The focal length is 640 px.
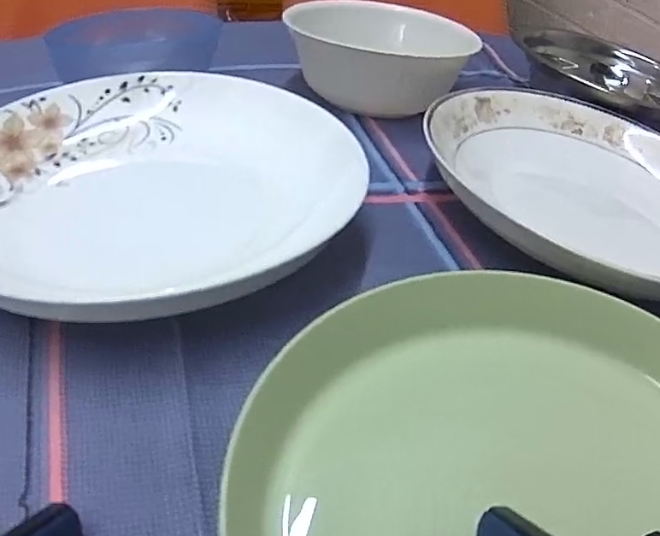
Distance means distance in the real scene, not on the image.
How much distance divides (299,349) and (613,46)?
37.4 centimetres

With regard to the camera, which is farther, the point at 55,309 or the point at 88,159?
the point at 88,159

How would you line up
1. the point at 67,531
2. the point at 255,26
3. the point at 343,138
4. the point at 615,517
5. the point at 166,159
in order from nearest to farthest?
the point at 67,531 < the point at 615,517 < the point at 343,138 < the point at 166,159 < the point at 255,26

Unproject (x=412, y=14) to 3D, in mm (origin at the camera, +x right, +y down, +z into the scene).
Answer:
(53, -162, 385)

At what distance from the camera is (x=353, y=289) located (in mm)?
224

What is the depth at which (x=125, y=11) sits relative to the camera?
1.176 ft

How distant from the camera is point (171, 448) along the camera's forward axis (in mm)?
163

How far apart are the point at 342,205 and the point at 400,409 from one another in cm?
7.6

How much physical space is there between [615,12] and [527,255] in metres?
0.847

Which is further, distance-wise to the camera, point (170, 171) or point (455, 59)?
point (455, 59)

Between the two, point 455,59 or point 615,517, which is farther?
point 455,59

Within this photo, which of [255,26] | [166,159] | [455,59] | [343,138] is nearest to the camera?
[343,138]

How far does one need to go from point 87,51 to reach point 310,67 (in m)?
0.119

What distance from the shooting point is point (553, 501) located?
0.161 metres

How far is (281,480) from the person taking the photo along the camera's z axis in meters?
0.156

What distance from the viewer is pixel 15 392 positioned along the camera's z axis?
0.563 ft

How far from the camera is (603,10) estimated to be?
0.906 m

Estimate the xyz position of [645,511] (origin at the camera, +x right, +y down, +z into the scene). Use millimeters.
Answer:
(93, 67, 159)

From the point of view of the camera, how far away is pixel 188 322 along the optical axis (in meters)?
0.202

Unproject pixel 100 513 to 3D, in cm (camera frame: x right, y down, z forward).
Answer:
(-5.8, 6.0, 14.4)

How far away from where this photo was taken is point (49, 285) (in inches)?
7.97

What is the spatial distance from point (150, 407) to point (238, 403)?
2.5 centimetres

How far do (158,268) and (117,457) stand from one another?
0.257 feet
